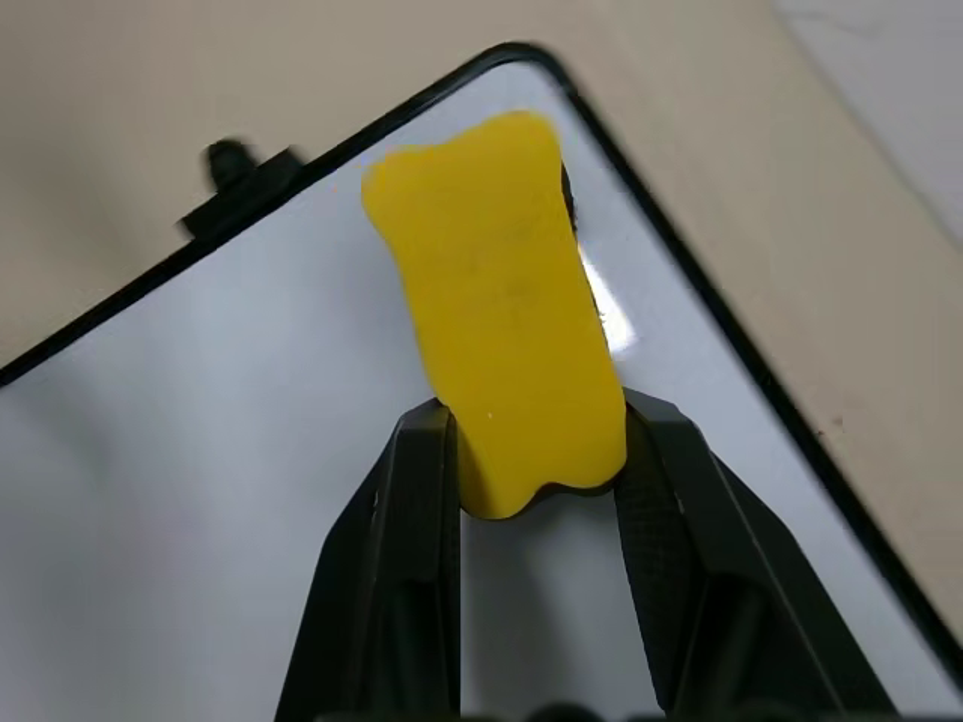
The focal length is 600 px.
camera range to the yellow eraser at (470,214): 3.7 inches.
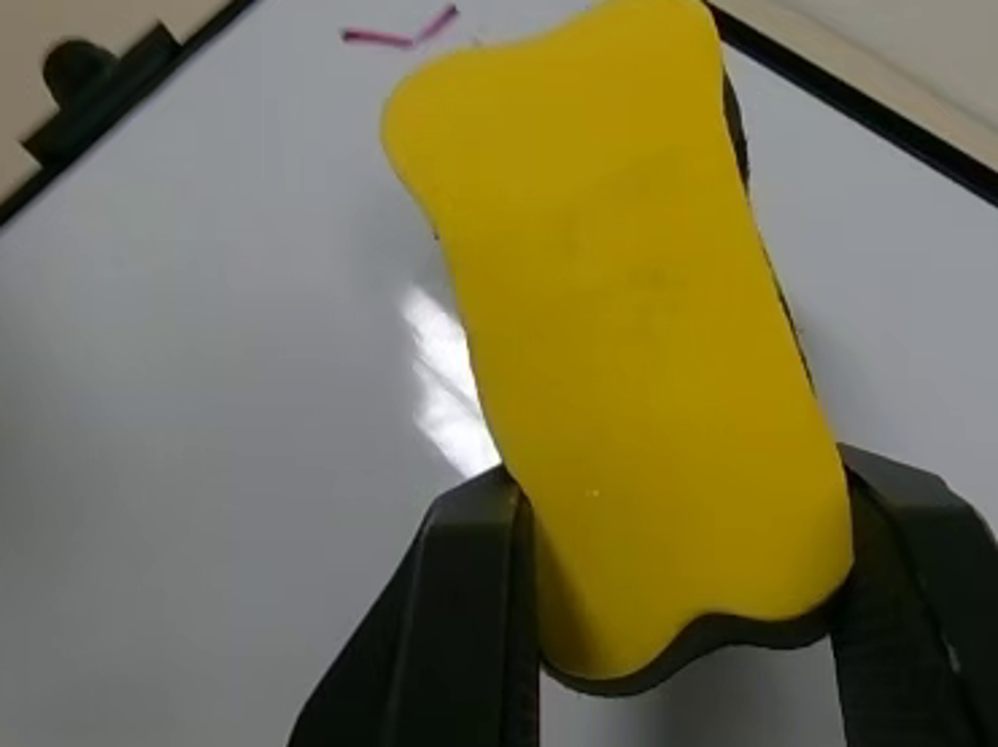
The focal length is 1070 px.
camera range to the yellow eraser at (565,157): 4.1 inches.
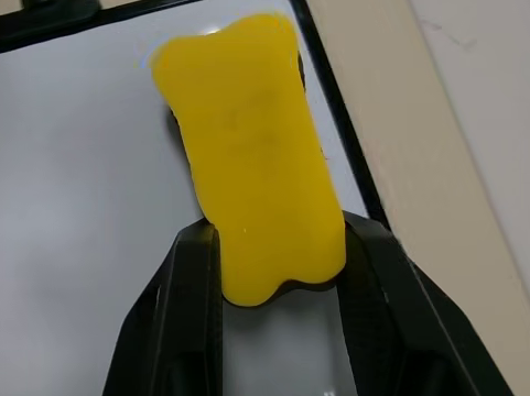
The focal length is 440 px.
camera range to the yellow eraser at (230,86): 3.9 inches.
